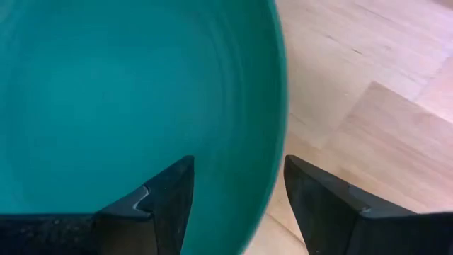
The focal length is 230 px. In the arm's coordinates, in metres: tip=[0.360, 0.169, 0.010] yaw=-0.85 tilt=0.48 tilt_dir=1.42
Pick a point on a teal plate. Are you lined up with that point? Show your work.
Teal plate: pixel (144, 80)
Going straight down, the gripper lands at: (255, 160)
Error right in the picture ≈ -0.071 m
Error up in the picture ≈ 0.046 m
Picture right, in the arm's axes = (cos(yaw), sin(yaw)) = (cos(-0.85), sin(-0.85)) = (0.660, -0.751)
Picture up, in the arm's axes = (-sin(yaw), cos(yaw)) = (0.751, 0.660)
Move = error right × picture right + error up × picture up = -0.071 × (0.660, -0.751) + 0.046 × (0.751, 0.660) = (-0.012, 0.084) m
Target = tip + move = (0.360, 0.169) + (-0.012, 0.084) = (0.348, 0.253) m
Length of the move = √((-0.012)² + 0.084²) = 0.085 m
Lined up (within 0.02 m)? 0.085 ≥ 0.02, so no
